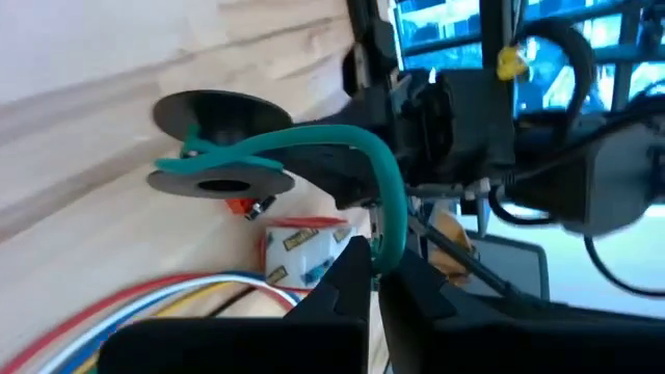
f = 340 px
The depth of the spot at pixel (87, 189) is 0.193 metres.
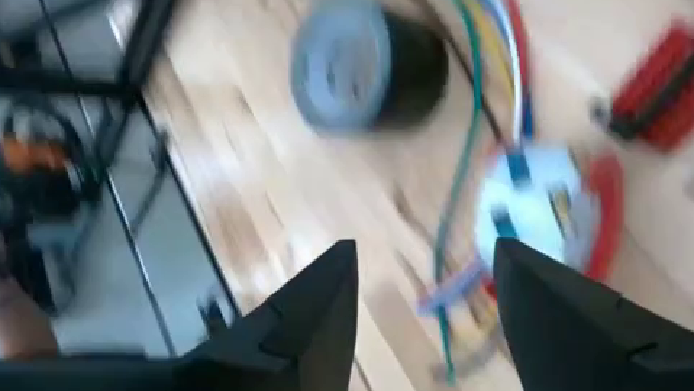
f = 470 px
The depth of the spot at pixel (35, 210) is 0.828 metres.
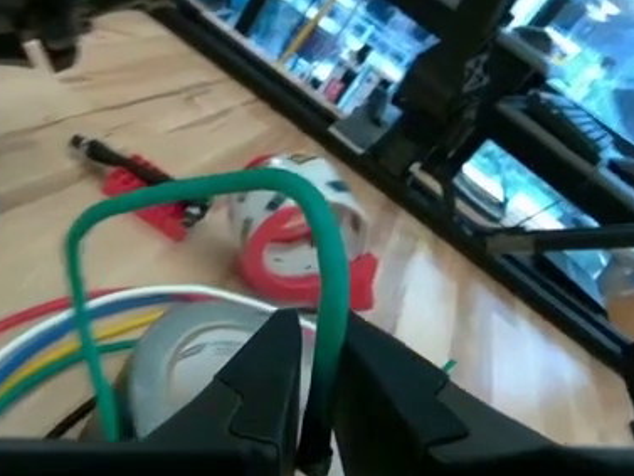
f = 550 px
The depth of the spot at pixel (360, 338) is 0.087 metres.
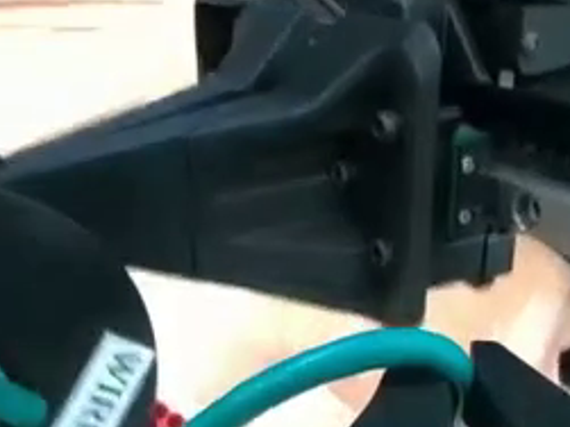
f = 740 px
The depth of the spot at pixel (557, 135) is 0.125 metres.
